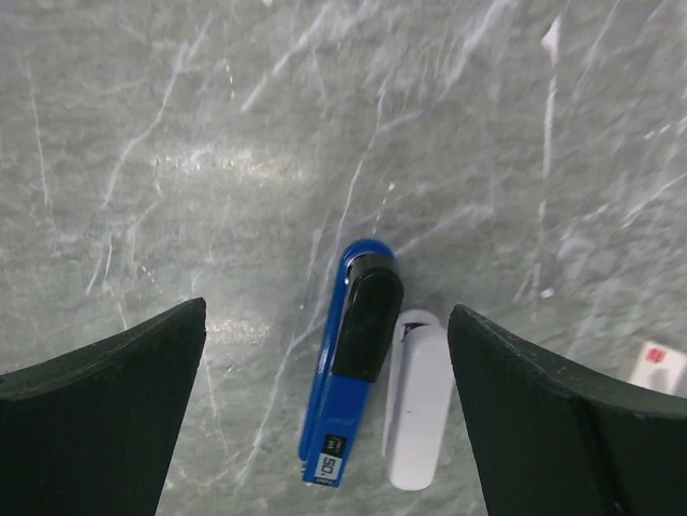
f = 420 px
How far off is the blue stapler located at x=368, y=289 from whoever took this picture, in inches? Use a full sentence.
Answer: The camera is separated from the blue stapler located at x=368, y=289 by 8.3 in.
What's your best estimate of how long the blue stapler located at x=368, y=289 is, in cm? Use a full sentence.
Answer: The physical length of the blue stapler located at x=368, y=289 comes to roughly 15.0 cm.
